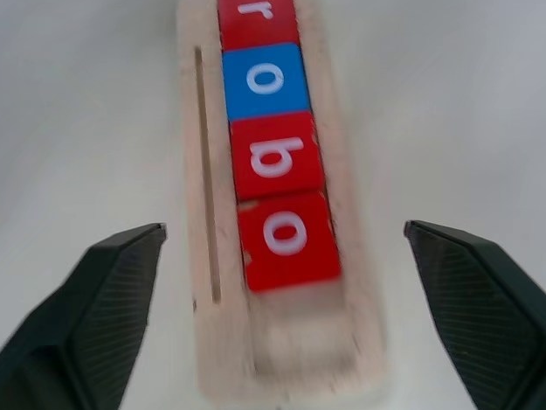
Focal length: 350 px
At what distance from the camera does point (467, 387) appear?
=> 76 mm
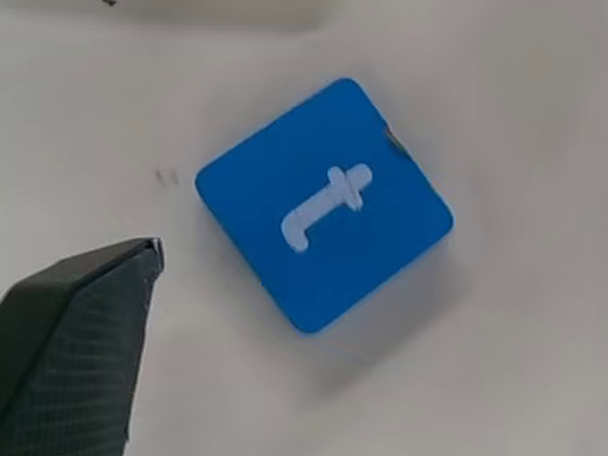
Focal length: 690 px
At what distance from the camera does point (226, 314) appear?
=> 123 mm
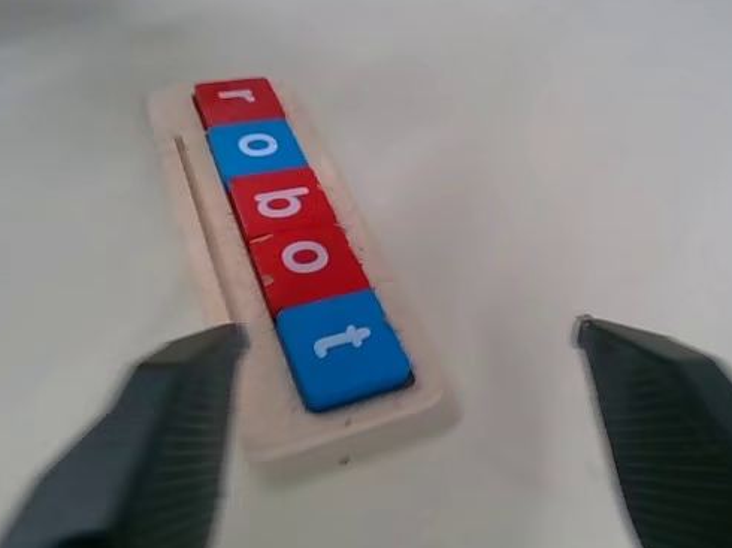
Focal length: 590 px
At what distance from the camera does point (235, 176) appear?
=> 203 mm
